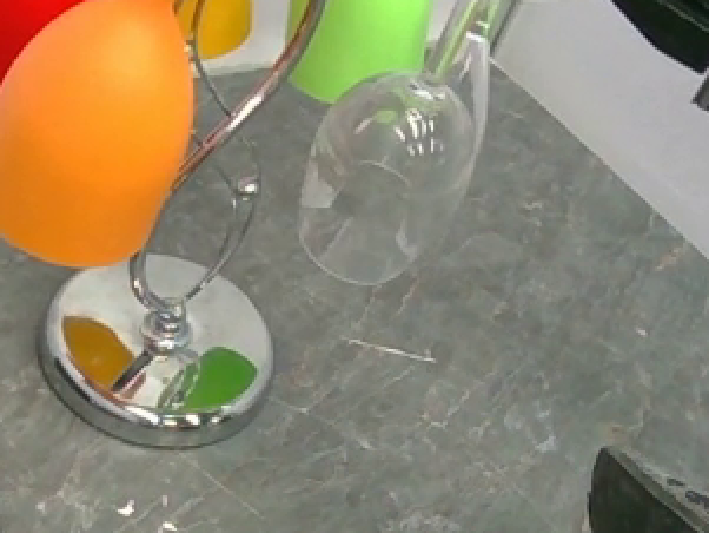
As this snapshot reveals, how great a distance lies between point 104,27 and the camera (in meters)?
0.381

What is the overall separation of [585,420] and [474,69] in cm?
37.5

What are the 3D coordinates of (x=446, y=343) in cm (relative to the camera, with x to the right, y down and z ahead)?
(6.4, 5.6, 73.1)

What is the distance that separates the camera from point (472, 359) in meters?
0.729

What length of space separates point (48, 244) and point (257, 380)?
231mm

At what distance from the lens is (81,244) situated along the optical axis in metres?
0.418

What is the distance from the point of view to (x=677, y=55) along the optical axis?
0.371 metres

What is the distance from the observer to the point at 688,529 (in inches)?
4.36

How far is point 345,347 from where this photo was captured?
2.279 ft

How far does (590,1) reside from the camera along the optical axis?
1.020 meters

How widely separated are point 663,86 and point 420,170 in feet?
2.051

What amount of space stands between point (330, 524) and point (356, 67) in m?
0.259

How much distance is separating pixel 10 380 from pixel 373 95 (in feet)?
0.976

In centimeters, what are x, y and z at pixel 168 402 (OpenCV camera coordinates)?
(-10.9, 8.0, 58.5)

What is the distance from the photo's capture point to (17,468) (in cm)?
54.2

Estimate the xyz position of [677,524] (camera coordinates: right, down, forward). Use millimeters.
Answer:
(36, 29, 114)

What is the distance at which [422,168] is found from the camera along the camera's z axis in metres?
0.422
